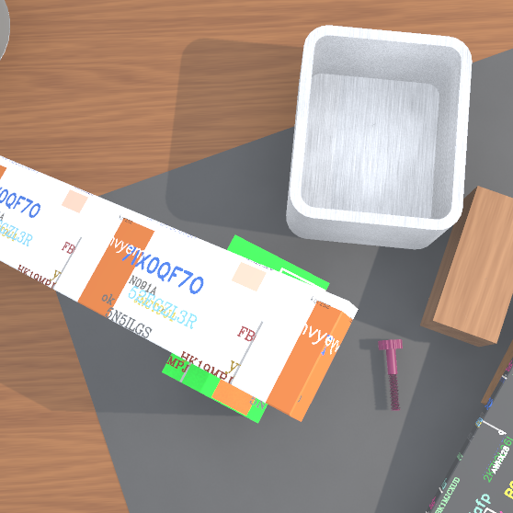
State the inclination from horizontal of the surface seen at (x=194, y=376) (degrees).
0 degrees.

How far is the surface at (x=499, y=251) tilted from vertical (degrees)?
90 degrees.

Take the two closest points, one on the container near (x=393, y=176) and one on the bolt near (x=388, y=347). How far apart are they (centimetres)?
5 cm.

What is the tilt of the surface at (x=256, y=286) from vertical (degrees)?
59 degrees.

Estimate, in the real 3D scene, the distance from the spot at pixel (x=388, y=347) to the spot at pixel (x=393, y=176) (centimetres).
9 cm.

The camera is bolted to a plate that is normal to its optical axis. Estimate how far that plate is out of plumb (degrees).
81 degrees.

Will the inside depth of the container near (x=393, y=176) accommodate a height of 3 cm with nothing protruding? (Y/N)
Y.

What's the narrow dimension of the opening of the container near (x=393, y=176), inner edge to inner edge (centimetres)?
7 cm.

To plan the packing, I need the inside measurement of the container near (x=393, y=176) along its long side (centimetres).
8 cm.

